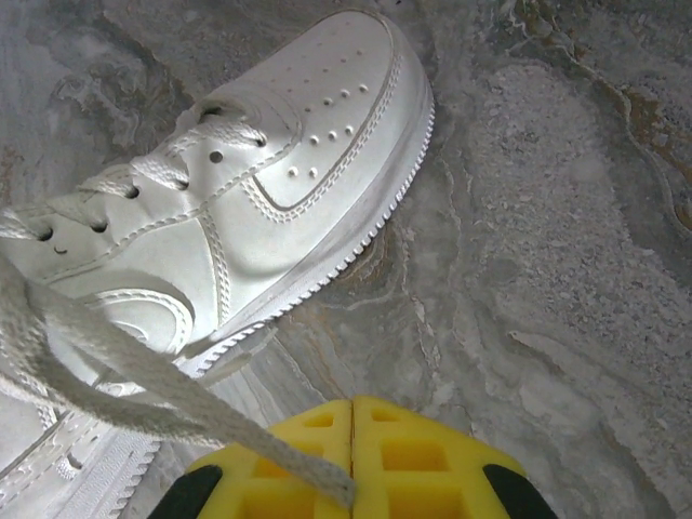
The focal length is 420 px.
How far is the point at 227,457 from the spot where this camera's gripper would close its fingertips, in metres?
0.034

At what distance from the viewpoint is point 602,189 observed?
164mm

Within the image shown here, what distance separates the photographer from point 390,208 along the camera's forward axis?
0.182 metres

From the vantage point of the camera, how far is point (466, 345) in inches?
6.19

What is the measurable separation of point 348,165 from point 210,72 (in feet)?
0.521

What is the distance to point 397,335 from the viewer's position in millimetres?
166

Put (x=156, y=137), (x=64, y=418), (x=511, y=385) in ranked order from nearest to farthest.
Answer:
(x=64, y=418) → (x=511, y=385) → (x=156, y=137)

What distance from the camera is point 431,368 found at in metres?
0.158

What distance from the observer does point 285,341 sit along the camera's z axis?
17.8 centimetres

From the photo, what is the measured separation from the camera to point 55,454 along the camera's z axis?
4.81 inches

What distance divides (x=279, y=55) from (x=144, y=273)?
9.6cm

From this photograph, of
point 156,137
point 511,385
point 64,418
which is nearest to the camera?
point 64,418

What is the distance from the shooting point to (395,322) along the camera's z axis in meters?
0.168

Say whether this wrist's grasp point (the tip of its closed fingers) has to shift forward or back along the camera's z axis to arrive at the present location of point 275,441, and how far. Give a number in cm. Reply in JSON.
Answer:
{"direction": "back", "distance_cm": 3.1}

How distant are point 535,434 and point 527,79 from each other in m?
0.151

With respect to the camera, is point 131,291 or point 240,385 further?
point 240,385

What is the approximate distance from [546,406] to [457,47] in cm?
17.0

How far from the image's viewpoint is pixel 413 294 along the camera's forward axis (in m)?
0.170

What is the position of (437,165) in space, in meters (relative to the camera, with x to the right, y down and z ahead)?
(0.040, -0.042, 0.188)

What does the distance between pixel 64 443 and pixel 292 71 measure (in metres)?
0.139

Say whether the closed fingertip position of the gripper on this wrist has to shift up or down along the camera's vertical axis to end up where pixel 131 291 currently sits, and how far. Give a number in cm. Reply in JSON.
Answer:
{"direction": "up", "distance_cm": 2.7}

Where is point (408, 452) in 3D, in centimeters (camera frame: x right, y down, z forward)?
(1.0, 3.3, 7.2)

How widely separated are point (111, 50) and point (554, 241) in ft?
1.016

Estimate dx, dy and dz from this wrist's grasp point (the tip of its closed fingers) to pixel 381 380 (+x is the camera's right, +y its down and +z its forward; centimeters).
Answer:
(1.2, 1.1, 6.8)

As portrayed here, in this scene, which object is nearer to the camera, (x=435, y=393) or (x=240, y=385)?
(x=435, y=393)

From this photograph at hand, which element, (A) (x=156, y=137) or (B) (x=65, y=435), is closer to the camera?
(B) (x=65, y=435)

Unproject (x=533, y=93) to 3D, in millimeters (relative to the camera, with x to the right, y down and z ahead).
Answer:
(83, -75, 188)
